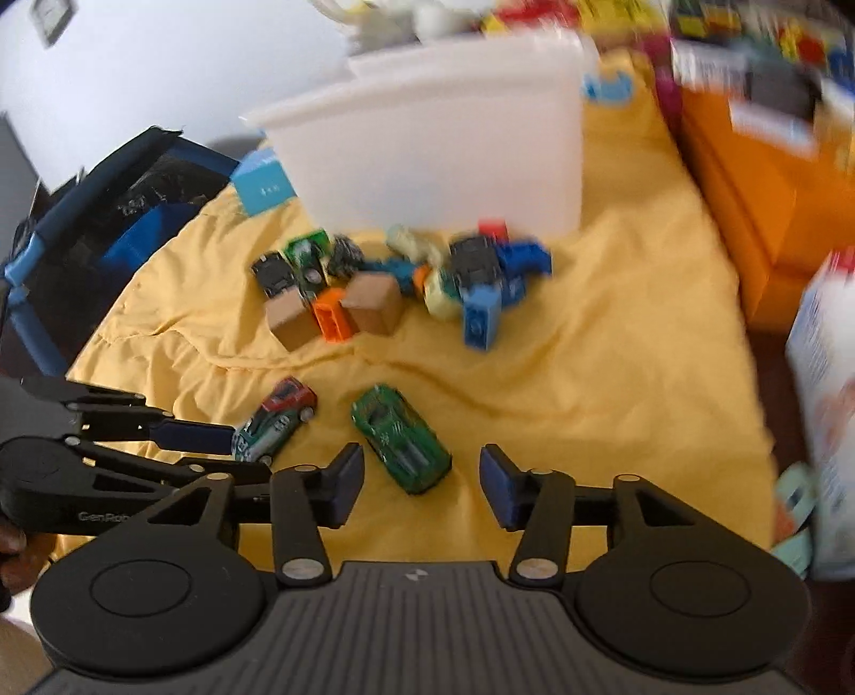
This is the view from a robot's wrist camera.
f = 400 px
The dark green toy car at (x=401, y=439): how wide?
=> about 1.1 inches
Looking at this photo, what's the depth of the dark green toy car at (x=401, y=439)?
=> about 7.2 inches
